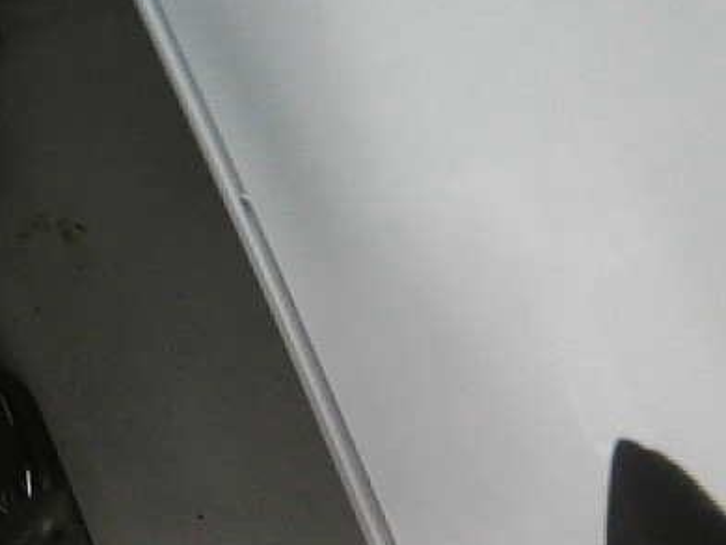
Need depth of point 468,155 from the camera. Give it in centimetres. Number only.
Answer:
37.2
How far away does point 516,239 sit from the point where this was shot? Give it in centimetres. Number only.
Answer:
36.2
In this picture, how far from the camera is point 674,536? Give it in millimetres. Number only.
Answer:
95
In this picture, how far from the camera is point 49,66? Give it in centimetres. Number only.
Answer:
121.4
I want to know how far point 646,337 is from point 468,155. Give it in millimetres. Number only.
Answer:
101
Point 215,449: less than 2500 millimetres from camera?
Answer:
yes
